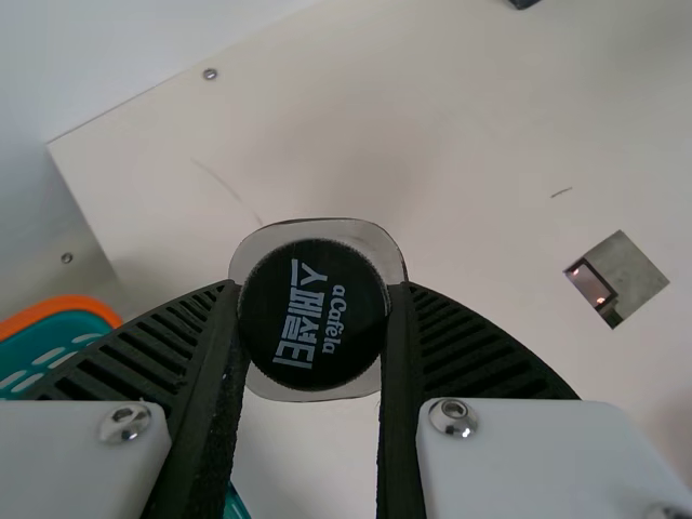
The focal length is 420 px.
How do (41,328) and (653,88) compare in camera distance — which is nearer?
(41,328)

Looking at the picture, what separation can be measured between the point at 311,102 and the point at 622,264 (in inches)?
12.63

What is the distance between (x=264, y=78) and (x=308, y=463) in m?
0.36

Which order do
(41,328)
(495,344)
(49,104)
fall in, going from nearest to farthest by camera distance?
(495,344), (41,328), (49,104)

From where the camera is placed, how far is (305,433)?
0.32m

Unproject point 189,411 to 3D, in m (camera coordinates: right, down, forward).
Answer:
(-0.028, 0.029, 0.076)

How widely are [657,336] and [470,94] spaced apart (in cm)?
27.4

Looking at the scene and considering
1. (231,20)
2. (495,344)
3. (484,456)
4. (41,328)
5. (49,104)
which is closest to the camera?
(484,456)

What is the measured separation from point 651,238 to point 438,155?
0.20 m

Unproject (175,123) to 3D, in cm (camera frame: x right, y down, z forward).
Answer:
(-16.5, -12.6, 40.8)

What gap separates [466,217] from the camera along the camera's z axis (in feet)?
1.24

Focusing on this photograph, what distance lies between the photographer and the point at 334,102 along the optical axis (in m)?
0.42

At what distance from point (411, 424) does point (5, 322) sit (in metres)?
0.35

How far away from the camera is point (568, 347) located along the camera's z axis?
34.1cm

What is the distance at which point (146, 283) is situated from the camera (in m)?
0.36

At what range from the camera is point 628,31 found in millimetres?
445

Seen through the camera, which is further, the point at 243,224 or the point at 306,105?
the point at 306,105

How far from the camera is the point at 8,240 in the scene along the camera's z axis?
0.46 meters

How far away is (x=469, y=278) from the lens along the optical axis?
0.36 meters

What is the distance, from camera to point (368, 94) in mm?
419

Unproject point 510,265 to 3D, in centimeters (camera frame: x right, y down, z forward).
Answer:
(14.2, 1.1, 36.4)

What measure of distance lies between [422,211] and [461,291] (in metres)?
0.08

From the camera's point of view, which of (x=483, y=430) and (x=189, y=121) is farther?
(x=189, y=121)
